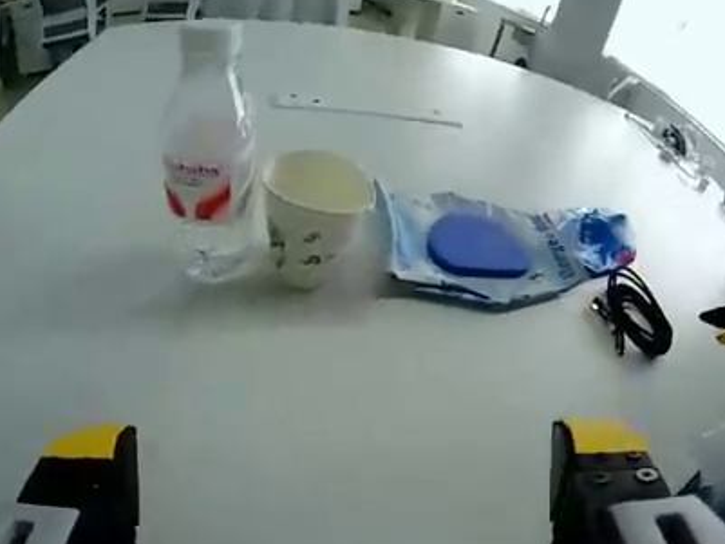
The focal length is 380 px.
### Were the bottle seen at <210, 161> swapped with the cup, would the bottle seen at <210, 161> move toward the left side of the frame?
No.

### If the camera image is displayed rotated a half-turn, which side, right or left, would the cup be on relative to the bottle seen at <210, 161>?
Left.

